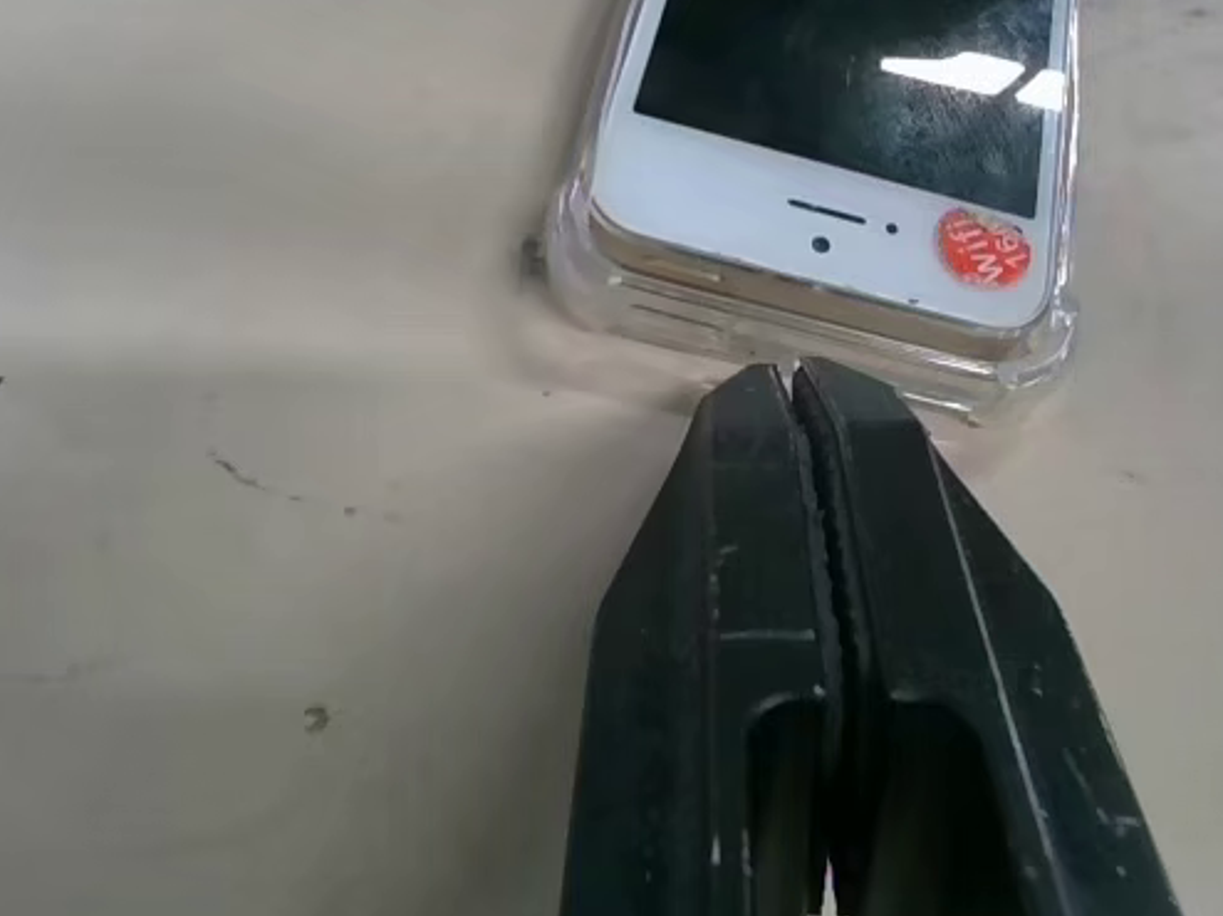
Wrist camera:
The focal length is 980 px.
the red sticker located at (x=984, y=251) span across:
0.5 in
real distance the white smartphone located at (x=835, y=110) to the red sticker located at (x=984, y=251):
1.0 in
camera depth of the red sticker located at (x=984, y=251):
4.5 in
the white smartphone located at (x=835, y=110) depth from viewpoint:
4.7 in
